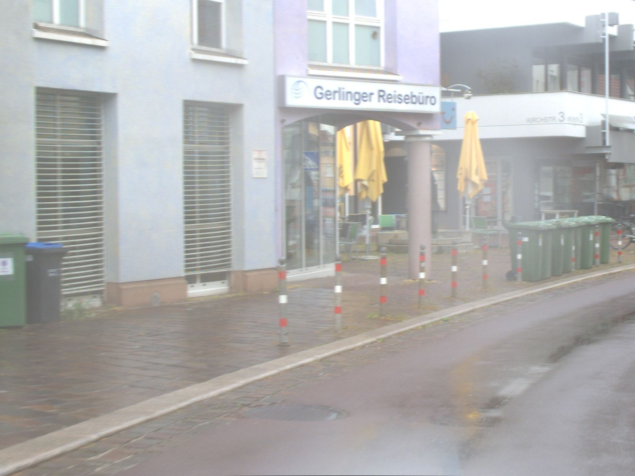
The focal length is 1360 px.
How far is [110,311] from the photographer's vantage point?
16.8m

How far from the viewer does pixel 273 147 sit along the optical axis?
67.9 ft

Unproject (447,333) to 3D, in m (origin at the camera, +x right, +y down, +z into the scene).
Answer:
(1.52, 1.10, 15.85)

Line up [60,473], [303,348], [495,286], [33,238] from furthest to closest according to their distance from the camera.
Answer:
1. [495,286]
2. [33,238]
3. [303,348]
4. [60,473]

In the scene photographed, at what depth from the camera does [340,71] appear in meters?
22.1

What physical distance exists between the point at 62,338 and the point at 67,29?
470 centimetres

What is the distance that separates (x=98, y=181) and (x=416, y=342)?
17.8ft

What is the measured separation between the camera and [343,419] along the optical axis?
9.72m

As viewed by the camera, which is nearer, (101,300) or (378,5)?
(101,300)

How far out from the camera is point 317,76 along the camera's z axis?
2157 cm

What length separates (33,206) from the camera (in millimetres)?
16223

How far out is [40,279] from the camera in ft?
51.6

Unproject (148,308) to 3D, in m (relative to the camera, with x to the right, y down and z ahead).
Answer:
(-2.22, 0.91, 17.83)

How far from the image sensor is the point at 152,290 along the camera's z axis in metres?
18.1

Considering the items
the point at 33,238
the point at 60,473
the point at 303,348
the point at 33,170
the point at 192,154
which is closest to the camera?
the point at 60,473

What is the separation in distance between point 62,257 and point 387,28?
9.35 meters

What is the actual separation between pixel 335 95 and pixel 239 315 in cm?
609

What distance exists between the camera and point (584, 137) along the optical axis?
43.6 meters

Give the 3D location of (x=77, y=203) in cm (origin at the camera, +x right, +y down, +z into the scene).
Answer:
(-307, -44, 1742)

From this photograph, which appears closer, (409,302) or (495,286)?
(409,302)

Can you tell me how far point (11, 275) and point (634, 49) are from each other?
34420 mm

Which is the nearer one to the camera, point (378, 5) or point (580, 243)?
point (378, 5)

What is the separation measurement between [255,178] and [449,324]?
4.59 meters
